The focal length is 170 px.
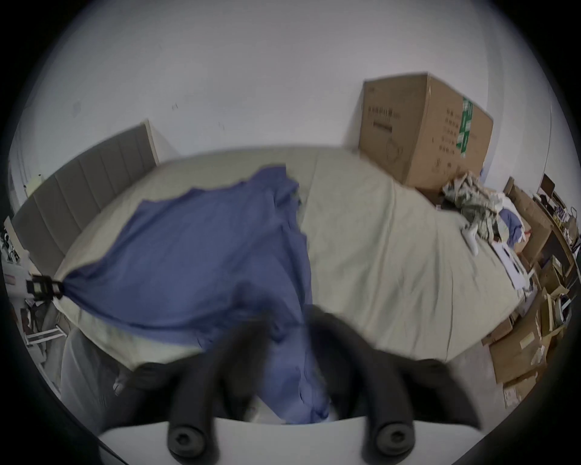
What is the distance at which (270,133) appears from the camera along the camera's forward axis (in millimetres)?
989

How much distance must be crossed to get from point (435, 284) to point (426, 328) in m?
0.11

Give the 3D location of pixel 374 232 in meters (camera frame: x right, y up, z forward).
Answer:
(0.199, 0.000, 0.377)

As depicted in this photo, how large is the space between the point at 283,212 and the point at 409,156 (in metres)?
0.57

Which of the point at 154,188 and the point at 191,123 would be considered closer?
the point at 154,188

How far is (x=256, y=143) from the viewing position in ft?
3.38

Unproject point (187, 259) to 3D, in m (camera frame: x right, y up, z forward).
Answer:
(-0.210, -0.055, 0.310)

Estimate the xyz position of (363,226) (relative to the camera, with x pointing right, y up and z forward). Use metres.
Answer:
(0.178, 0.016, 0.395)

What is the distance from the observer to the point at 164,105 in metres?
0.75

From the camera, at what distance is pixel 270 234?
0.35 meters

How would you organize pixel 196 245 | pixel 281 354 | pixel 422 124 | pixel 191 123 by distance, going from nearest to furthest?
1. pixel 281 354
2. pixel 196 245
3. pixel 422 124
4. pixel 191 123

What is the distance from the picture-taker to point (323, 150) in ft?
2.96

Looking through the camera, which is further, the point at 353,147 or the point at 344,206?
the point at 353,147

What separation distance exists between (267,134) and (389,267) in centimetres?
104.3

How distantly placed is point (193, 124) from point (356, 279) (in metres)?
1.27

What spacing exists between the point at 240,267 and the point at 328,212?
10.29 inches

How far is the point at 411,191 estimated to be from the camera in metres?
0.56

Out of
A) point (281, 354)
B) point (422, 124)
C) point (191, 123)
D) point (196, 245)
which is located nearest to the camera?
point (281, 354)

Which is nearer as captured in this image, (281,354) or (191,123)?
(281,354)

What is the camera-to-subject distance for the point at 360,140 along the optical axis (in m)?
0.99

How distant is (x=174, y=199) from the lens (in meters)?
0.49

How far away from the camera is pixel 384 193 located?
1.727 ft

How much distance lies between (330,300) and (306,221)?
0.660 feet
